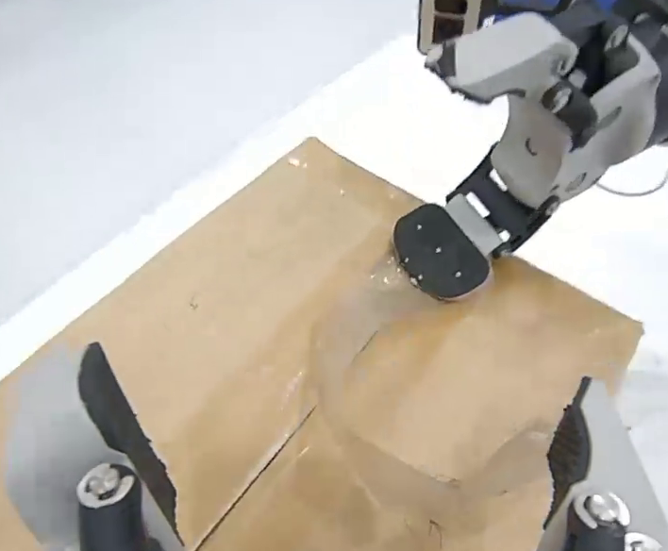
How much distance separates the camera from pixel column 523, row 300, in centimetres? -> ~24.7 centimetres
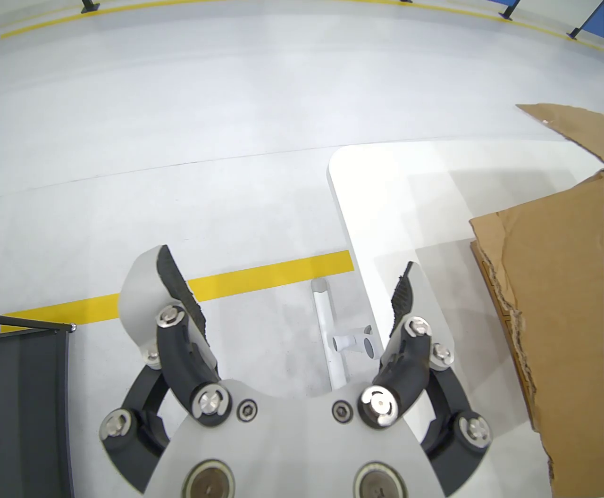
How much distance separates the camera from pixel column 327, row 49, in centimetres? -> ~156.3 centimetres
